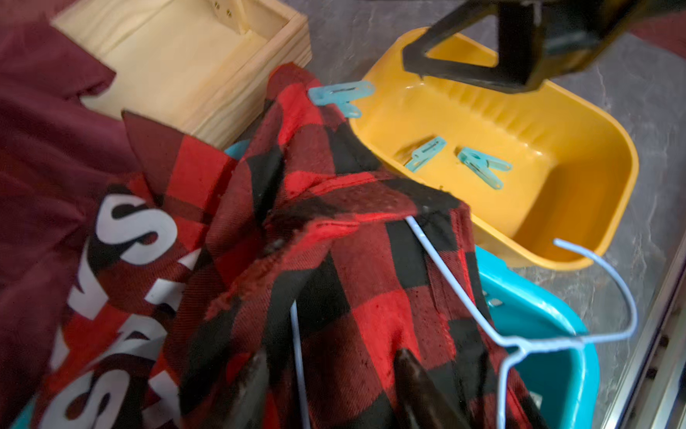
(1) So how far away from us is the spot at column 70, row 312 in this picture?
a. 17.1 centimeters b. 10.6 centimeters
Solution: b
(2) Is it the case that the spot at column 172, row 316 lies farther from the camera than the spot at column 599, row 222?
a. Yes b. No
Solution: b
(3) How far off is the spot at column 226, row 179 from whoever took this picture?
a. 8.6 centimeters b. 16.0 centimeters
Solution: b
